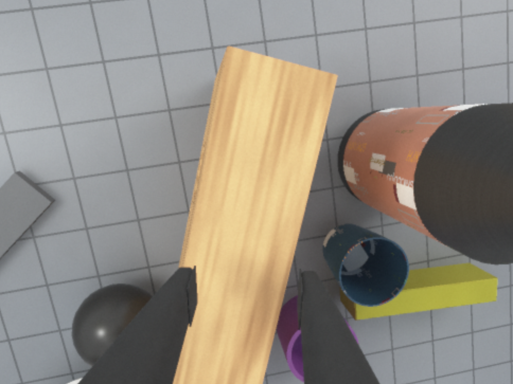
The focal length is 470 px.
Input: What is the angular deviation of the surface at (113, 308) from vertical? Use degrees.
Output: 41
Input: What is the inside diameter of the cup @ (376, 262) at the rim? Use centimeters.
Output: 4.3
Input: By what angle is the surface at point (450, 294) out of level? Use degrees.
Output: 0
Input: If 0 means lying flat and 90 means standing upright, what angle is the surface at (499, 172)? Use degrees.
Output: 62
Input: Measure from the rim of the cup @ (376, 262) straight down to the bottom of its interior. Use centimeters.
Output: 5.4
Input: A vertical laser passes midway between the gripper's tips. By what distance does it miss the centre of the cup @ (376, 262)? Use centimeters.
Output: 9.5
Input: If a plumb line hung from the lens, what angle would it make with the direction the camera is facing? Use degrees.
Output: 11
